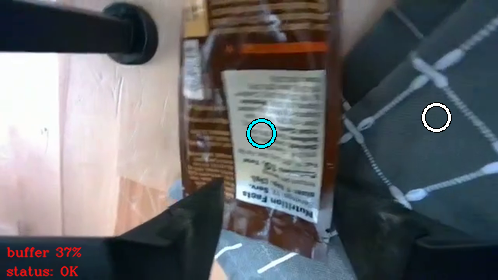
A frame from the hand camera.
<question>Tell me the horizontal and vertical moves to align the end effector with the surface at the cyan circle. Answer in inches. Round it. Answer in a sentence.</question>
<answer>Lining the jaws up with the surface at the cyan circle requires a translation of 0 inches to the left and 1 inch up.</answer>
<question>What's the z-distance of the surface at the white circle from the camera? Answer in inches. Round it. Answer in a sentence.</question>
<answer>The depth of the surface at the white circle is 3 inches.</answer>
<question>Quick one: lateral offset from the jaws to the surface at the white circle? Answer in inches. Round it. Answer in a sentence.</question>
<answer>To be in line with the surface at the white circle, the fingertips should slide 2 inches to the right.</answer>
